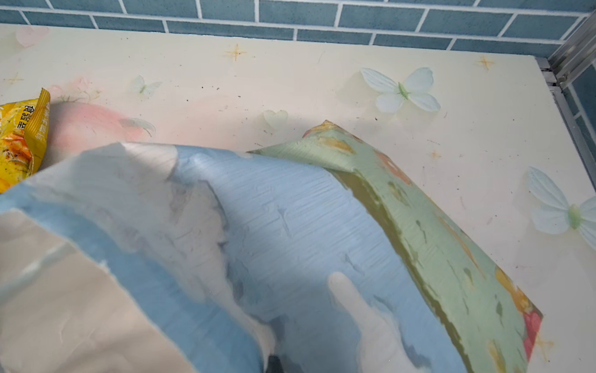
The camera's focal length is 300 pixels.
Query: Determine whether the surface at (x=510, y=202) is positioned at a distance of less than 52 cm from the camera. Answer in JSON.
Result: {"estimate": true}
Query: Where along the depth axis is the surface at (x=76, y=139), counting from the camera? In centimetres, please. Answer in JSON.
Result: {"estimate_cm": 35.6}
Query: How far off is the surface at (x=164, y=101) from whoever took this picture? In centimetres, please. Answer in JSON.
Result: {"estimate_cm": 39.8}
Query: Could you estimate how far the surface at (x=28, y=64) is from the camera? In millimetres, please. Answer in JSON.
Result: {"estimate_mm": 400}
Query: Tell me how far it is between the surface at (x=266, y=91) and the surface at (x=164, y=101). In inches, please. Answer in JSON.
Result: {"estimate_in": 5.6}
